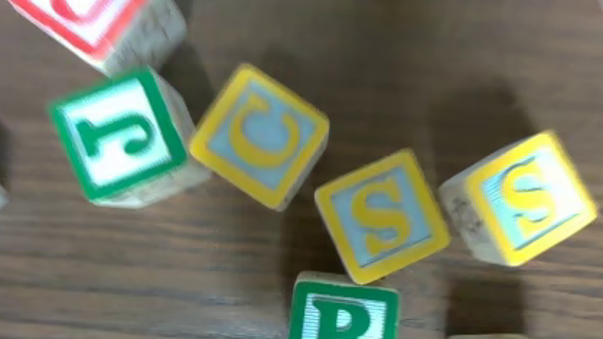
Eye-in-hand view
How much is the width of the yellow cube located at (377,204) (centimetres)? Just the number.
Answer:
3.1
Let me check the distance from the red-faced cube located at (107,12) to the yellow cube located at (377,204). Give it in centimetres. Just the number.
Answer:
9.1
From the camera, how far is the red-faced cube located at (107,12) (centimetres)? Just the number.
Answer:
12.7
Find the distance between the yellow cube located at (377,204) and the camera. Give it in centimetres. Just the number.
Answer:
13.2
